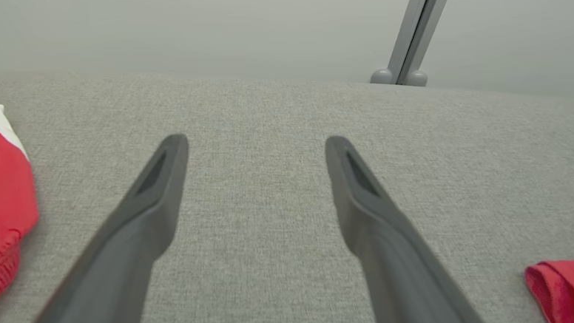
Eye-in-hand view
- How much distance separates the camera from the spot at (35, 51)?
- 62.3 cm
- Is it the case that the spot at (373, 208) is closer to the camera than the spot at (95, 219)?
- yes
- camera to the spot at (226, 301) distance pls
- 19.4 cm
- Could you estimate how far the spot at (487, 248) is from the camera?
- 23.6 cm
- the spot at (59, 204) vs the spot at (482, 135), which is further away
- the spot at (482, 135)
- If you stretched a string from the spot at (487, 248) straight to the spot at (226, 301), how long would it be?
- 16.1 cm
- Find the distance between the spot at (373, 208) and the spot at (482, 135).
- 30.1 cm
